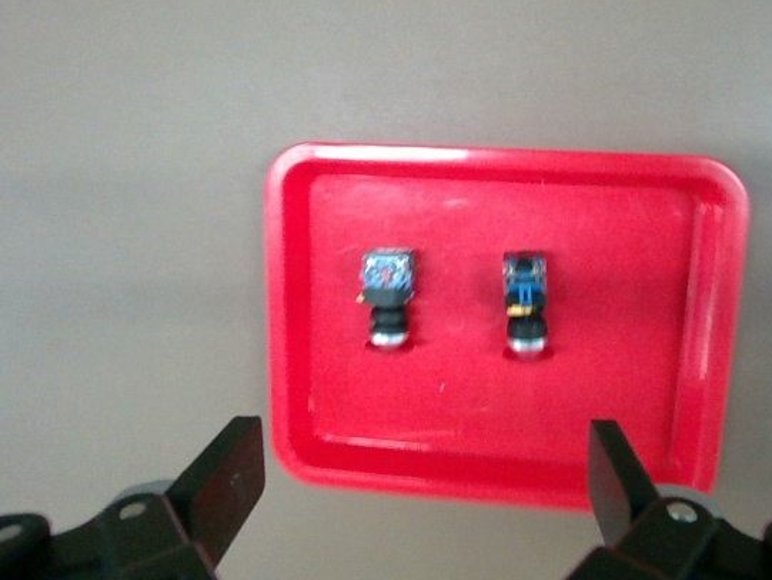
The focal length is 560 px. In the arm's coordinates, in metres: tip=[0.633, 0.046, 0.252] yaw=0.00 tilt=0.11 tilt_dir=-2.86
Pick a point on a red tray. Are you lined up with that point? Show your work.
Red tray: pixel (445, 416)
Spot straight below the gripper: (482, 285)
Gap right in the image: about -0.031 m
Gap up in the image: about -0.108 m
Image right, in the arm's axes = (cos(yaw), sin(yaw)) = (cos(0.00), sin(0.00)) = (1.000, 0.000)
Image up, in the arm's axes = (-sin(yaw), cos(yaw)) = (0.000, 1.000)
Move = gap right * image right + gap up * image up = -0.031 * (1.000, 0.000) + (-0.108) * (0.000, 1.000) = (-0.031, -0.108) m
Goal = tip + move = (0.633, 0.046) + (-0.031, -0.108) = (0.602, -0.062) m
Length of the move = sqrt((-0.031)^2 + (-0.108)^2) = 0.112 m
Lined up (within 0.02 m)? 0.112 >= 0.02, so no
